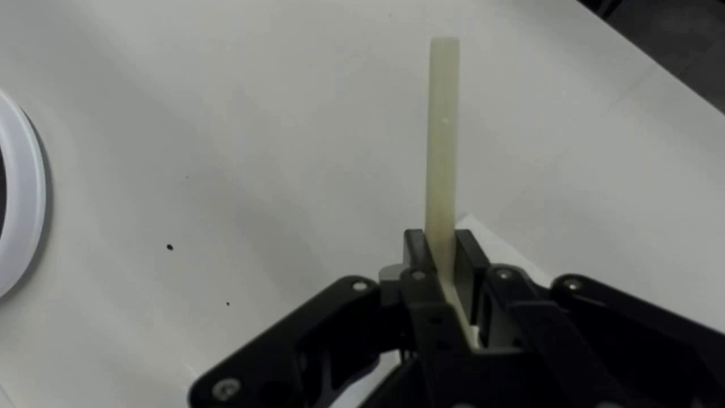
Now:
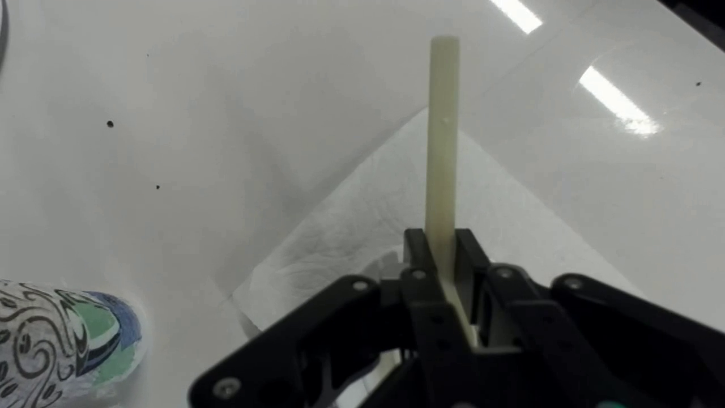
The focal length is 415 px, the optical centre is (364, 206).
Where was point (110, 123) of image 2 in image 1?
[169, 245]
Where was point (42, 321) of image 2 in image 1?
out of view
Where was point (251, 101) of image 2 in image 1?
[296, 217]
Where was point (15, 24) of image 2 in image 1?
[50, 149]
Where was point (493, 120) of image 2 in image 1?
[531, 225]
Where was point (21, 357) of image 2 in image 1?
out of view
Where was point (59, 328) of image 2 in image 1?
out of view
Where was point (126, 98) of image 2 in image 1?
[177, 220]
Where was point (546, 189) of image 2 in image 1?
hidden
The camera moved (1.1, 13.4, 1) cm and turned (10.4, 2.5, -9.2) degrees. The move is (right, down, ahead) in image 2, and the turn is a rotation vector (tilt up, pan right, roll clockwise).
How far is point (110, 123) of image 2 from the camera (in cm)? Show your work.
Same point in image 1: (169, 245)
Lens distortion: small
With the camera's turn undone = (169, 245) rotated by (-10.4, -2.5, 9.2) degrees = (130, 289)
Shift in y = 289 - 123 = 166 px
Pixels from centre = 289 - 206 = 83 px
Depth = (focal length * move down - pixels from centre * move ahead) / shift = (415 * 13.4 - 83 * 1) / 166 = (5561 - 83) / 166 = 5478 / 166 = 33.0 cm
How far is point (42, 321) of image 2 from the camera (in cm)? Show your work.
Same point in image 1: out of view, so can't triangulate
Estimated depth: about 20.9 cm
